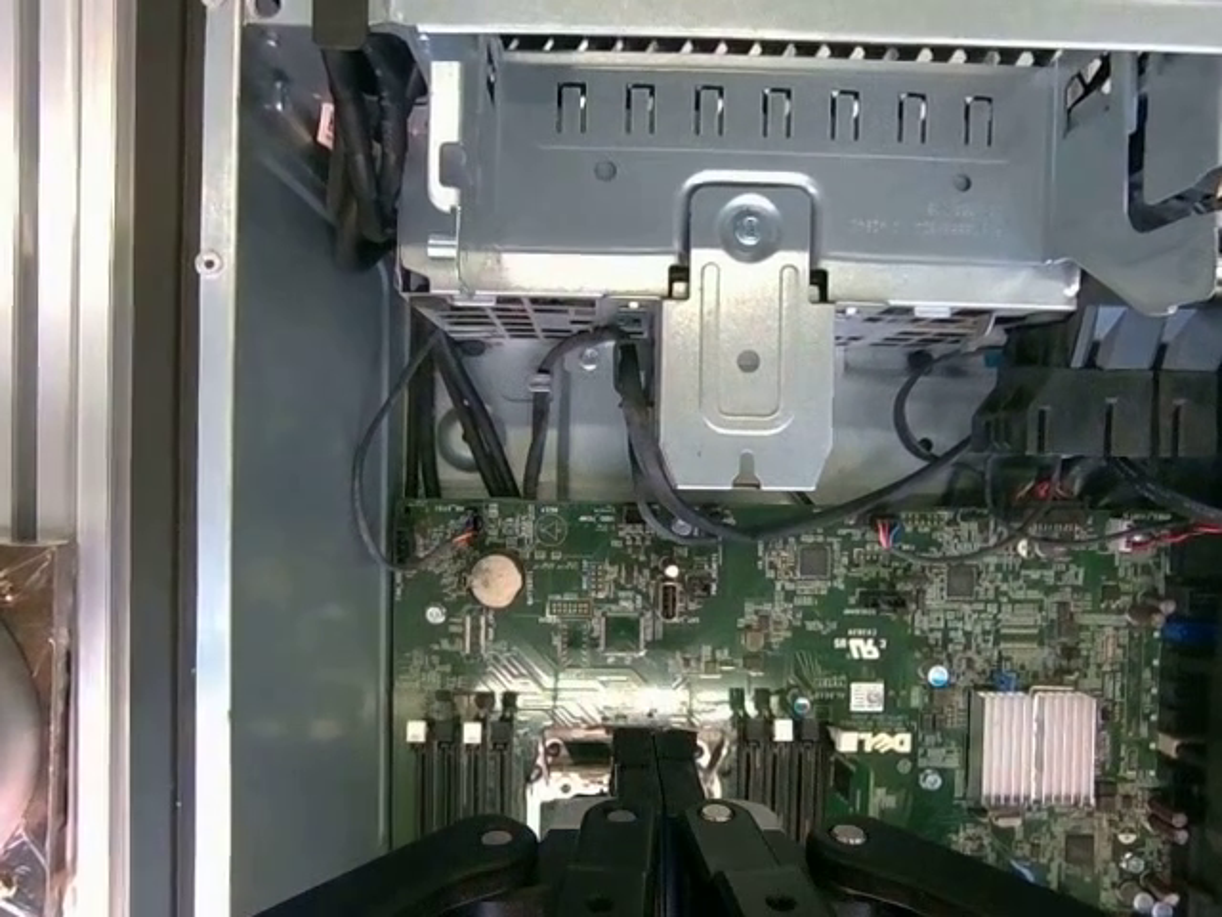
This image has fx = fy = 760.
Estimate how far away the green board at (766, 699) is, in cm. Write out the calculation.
True size ~ 30.0 cm
Edges: (393, 668), (1152, 732)
Apparent size = sqrt((1152 - 393)**2 + (732 - 668)**2) = 762 px
Distance from the camera = focal length * true size / apparent size = 760 * 30.0 / 762 = 29.9 cm
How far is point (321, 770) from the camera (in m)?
0.21
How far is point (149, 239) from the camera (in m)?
0.14
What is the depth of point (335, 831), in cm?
22.2
